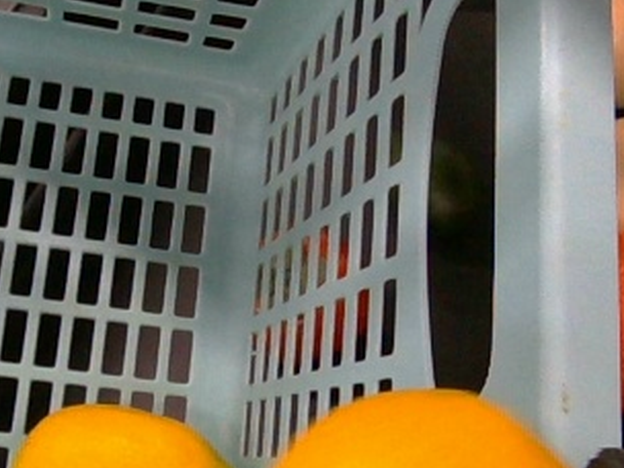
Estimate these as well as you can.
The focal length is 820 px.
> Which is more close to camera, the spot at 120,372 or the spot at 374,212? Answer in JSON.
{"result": "spot at 374,212"}
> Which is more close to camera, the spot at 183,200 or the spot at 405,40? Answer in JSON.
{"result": "spot at 405,40"}
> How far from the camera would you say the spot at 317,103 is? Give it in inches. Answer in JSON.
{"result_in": 12.2}
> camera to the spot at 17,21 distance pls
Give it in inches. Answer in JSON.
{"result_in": 13.1}
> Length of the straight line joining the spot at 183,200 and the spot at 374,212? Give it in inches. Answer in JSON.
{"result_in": 4.8}
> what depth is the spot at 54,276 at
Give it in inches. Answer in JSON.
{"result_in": 13.1}
